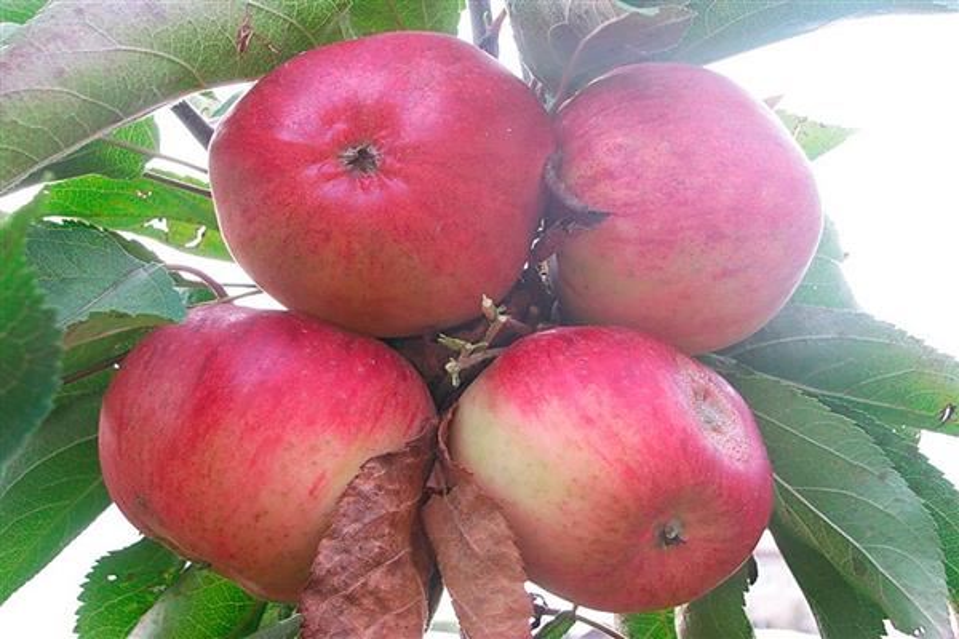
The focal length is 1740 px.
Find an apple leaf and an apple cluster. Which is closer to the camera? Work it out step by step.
Apple leaf: pixel (138, 210), depth ~ 46.1 cm
Apple cluster: pixel (419, 256), depth ~ 36.8 cm
Depths: 36.8 < 46.1
Answer: apple cluster
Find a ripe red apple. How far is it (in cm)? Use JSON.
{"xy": [382, 182], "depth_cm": 36.6}
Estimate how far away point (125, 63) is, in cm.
37.0
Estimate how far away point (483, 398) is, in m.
0.368
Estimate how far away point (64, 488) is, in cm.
42.3
